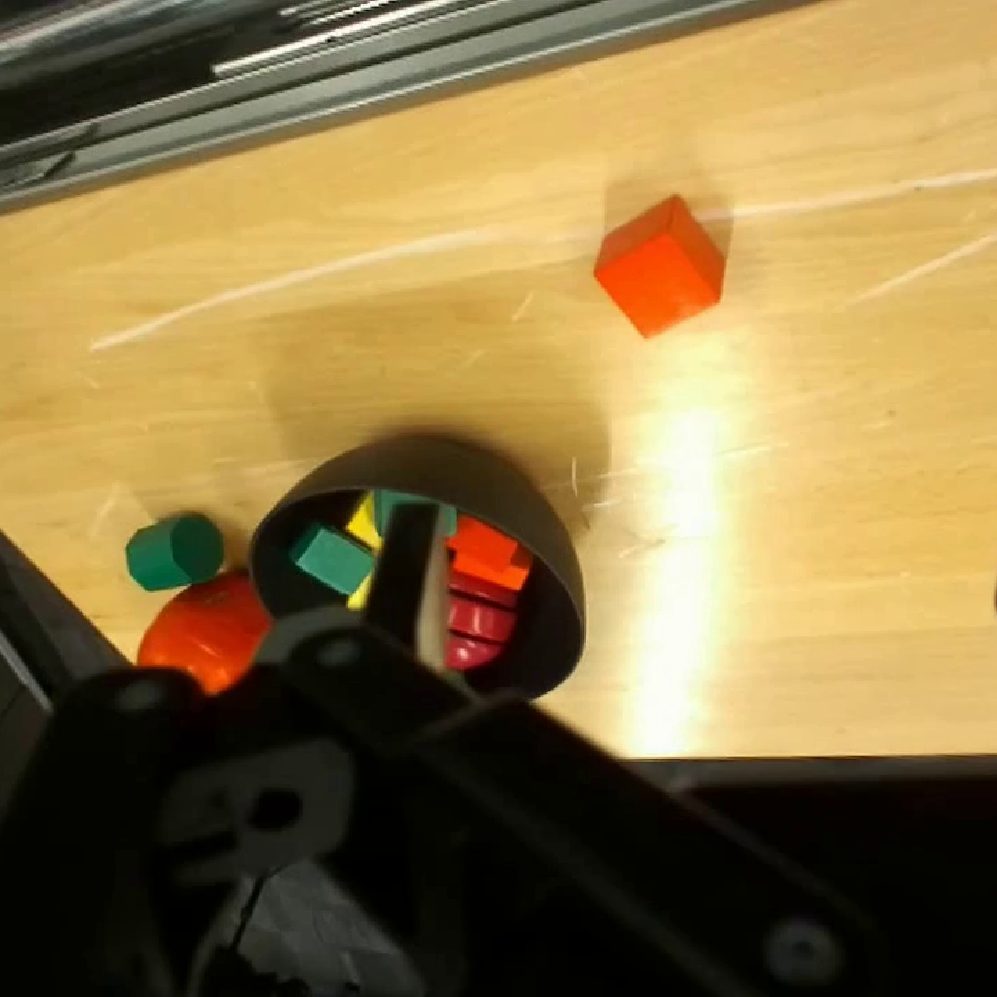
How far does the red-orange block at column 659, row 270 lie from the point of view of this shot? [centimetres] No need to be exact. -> ~39 cm.
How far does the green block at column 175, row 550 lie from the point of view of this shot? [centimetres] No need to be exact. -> ~57 cm.
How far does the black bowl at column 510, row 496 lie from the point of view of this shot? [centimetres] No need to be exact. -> ~49 cm.
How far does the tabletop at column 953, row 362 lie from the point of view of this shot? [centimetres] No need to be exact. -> ~42 cm.
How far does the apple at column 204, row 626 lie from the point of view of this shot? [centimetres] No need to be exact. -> ~59 cm.
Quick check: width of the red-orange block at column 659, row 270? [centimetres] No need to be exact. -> ~4 cm.
